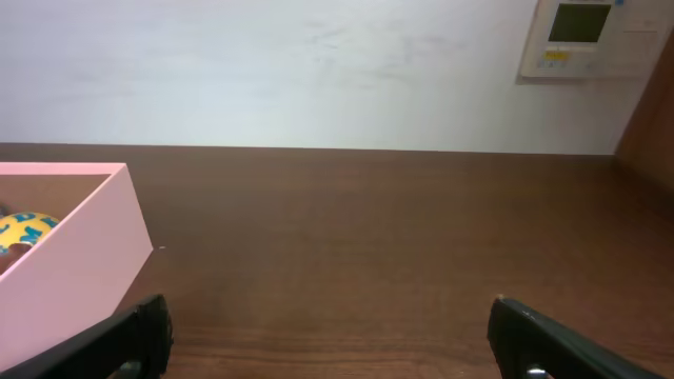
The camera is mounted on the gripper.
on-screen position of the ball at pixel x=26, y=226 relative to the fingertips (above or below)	Above
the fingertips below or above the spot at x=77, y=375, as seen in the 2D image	Above
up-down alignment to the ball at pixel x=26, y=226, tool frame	Down by 0.080 m
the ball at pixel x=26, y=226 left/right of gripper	Left
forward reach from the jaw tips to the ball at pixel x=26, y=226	0.178 m
